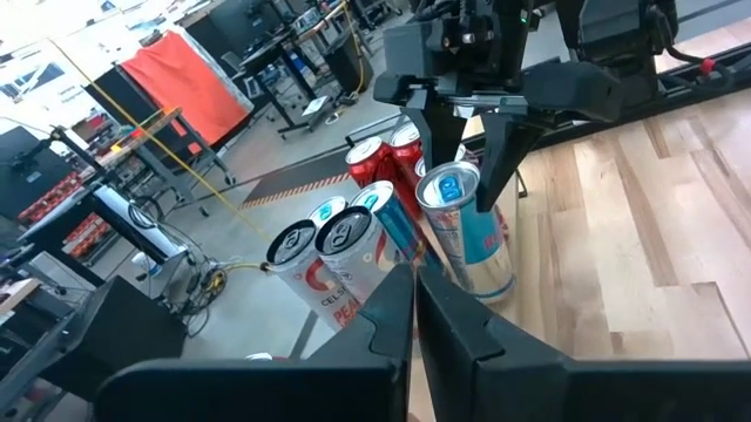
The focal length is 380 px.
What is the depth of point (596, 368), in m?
0.034
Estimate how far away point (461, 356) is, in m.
0.063
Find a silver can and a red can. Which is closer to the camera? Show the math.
Silver can: at (356, 246), depth ≈ 29.2 cm
Red can: at (371, 162), depth ≈ 47.8 cm
Compare the depths: 29.2 < 47.8
Closer: silver can
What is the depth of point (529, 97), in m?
0.228
